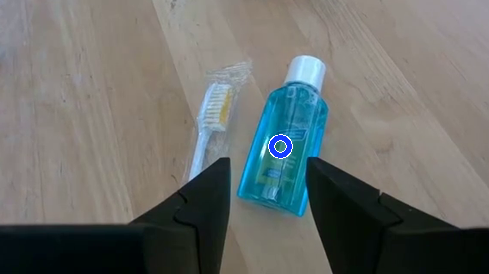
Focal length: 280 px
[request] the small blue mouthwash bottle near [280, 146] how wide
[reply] 4 cm
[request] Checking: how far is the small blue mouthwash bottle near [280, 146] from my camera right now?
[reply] 14 cm
